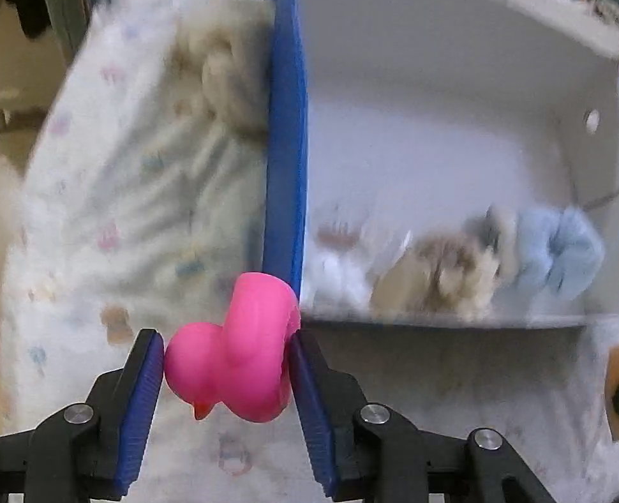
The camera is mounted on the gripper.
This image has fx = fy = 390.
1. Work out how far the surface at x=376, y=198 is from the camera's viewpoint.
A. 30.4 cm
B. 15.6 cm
A.
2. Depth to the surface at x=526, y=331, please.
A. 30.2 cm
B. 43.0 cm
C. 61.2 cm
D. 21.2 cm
A.
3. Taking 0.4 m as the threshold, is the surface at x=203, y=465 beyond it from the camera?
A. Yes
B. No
B.
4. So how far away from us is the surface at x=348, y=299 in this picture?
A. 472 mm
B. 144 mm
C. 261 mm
C.
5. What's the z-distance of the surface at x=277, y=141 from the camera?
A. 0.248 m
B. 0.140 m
A.
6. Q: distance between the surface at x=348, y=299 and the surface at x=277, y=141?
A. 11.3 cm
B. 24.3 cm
A.
